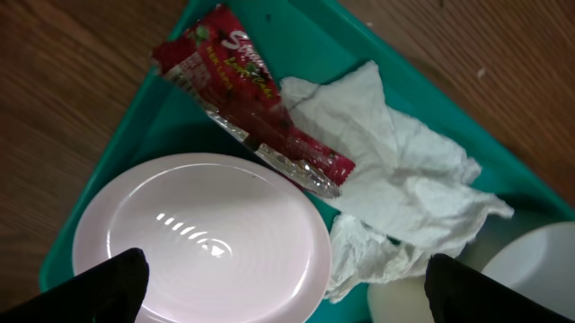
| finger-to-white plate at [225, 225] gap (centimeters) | 14 |
